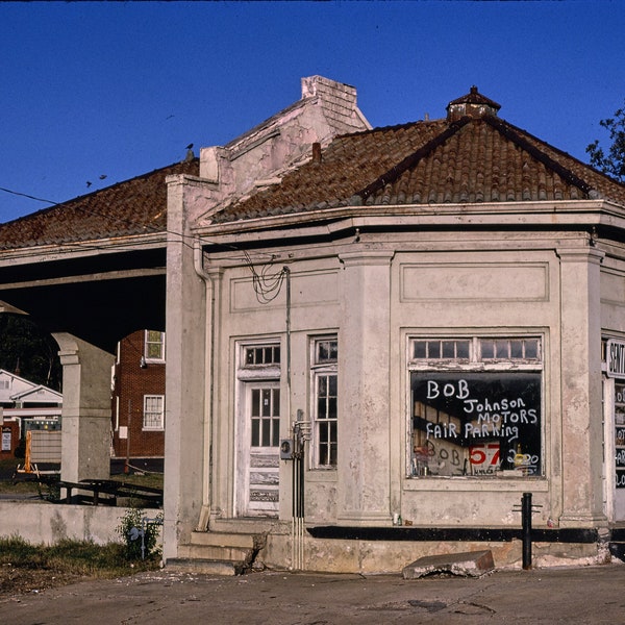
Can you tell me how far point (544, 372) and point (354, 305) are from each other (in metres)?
2.59

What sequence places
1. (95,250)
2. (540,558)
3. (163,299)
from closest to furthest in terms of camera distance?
1. (540,558)
2. (95,250)
3. (163,299)

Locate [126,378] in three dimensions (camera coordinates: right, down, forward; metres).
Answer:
(-8.07, 2.87, 52.22)

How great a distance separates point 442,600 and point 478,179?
19.2 feet

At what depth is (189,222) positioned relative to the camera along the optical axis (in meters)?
17.2

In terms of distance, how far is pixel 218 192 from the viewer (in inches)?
694

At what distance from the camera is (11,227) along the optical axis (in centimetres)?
2120

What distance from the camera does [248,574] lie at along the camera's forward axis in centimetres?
1568

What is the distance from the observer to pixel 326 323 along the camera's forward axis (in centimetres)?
1622

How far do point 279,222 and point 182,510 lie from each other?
425cm

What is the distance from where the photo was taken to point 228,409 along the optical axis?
17.2 metres

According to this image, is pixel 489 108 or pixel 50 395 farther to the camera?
pixel 50 395

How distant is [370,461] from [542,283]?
3.19 metres

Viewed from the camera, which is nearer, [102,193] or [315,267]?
[315,267]

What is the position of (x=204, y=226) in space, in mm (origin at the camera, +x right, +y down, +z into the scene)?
(-1538, -1226, 17156)

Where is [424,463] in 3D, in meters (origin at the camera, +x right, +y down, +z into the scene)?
(1.46, 1.96, 15.69)

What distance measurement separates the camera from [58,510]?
19016 millimetres

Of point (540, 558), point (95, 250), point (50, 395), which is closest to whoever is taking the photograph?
point (540, 558)

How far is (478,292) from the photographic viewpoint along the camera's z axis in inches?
613

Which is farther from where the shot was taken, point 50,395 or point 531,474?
point 50,395

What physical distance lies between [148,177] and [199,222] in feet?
16.8

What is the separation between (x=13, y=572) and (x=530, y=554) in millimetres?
6984

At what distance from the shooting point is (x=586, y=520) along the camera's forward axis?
15.0m
